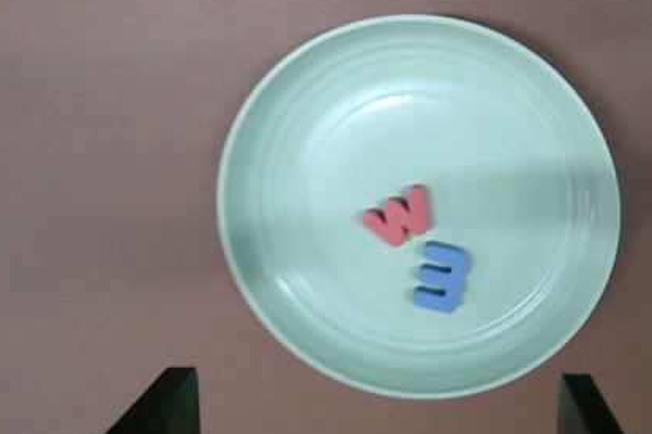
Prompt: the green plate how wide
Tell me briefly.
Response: Around 19.9 centimeters across.

